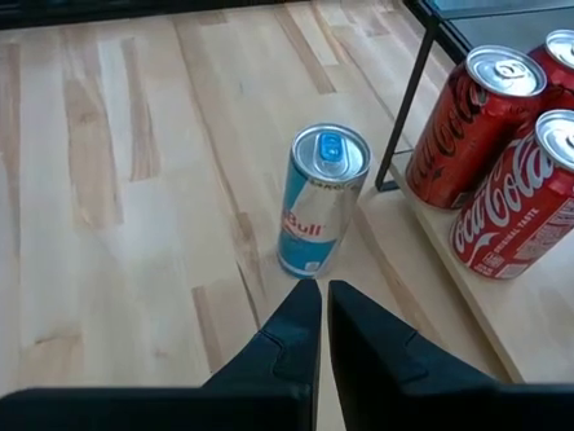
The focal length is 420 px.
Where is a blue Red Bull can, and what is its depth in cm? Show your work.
Location: (330, 155)
Edge pixels: (285, 193), (353, 210)
Size in pixels = √((353 - 285)² + (210 - 193)²) = 70 px
True size ≈ 4.8 cm
Depth = focal length · true size / size in pixels = 420 · 4.8 / 70 = 28.8 cm
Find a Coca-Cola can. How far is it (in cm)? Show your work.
Location: (551, 180)
Edge pixels: (500, 158), (570, 229)
Size in pixels = √((570 - 500)² + (229 - 158)²) = 100 px
True size ≈ 6.1 cm
Depth = focal length · true size / size in pixels = 420 · 6.1 / 100 = 25.6 cm
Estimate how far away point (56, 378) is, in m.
0.303
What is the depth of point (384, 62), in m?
0.555
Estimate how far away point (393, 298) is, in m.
0.365
